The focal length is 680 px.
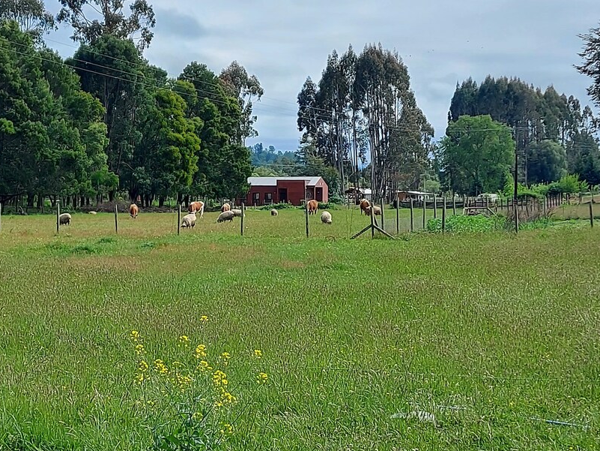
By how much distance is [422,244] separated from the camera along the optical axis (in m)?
20.4

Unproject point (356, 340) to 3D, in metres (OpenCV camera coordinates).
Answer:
(0.69, 1.38, 8.27)

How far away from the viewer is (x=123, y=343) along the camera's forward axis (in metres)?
8.26

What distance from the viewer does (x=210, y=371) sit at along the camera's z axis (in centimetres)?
680

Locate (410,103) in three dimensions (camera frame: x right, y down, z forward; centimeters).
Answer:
(1257, -1394, 7810)

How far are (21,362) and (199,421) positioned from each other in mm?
3716

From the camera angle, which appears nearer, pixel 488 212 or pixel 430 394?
pixel 430 394

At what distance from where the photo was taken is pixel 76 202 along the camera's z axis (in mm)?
61319

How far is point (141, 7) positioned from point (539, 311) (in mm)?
58733

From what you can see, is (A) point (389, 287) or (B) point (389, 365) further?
(A) point (389, 287)

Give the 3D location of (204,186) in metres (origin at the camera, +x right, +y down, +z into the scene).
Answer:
(-8.97, -3.65, 63.98)

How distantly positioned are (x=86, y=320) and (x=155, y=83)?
58137mm

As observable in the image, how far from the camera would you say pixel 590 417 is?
215 inches

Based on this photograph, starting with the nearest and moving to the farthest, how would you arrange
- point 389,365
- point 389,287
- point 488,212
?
point 389,365
point 389,287
point 488,212

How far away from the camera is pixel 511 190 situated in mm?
54931

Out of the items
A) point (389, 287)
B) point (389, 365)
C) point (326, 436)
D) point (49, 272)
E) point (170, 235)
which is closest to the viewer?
point (326, 436)

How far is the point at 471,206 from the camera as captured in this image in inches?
1819

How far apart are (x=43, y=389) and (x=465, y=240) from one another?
17.0 metres

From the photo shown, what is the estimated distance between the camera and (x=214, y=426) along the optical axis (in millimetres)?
4807

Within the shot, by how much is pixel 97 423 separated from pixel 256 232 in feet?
73.1

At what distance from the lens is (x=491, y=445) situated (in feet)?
16.3

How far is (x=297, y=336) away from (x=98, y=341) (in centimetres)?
244

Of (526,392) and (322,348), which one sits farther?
(322,348)
